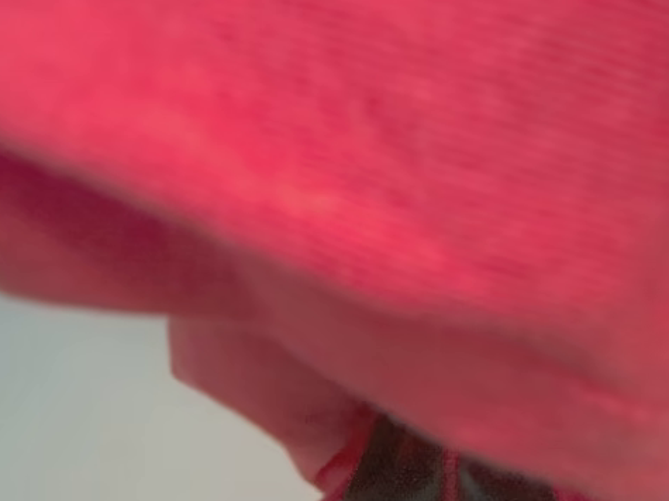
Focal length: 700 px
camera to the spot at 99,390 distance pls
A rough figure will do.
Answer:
The spot at 99,390 is at a depth of 89 centimetres.
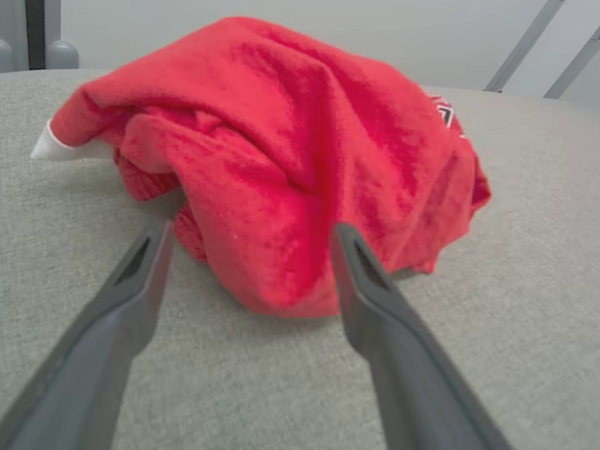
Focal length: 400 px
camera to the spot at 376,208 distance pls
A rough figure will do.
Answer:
The spot at 376,208 is at a depth of 14 centimetres.
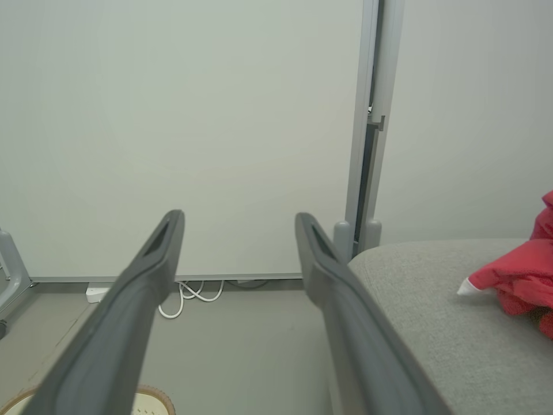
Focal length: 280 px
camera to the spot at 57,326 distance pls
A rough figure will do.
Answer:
The spot at 57,326 is at a depth of 71 centimetres.
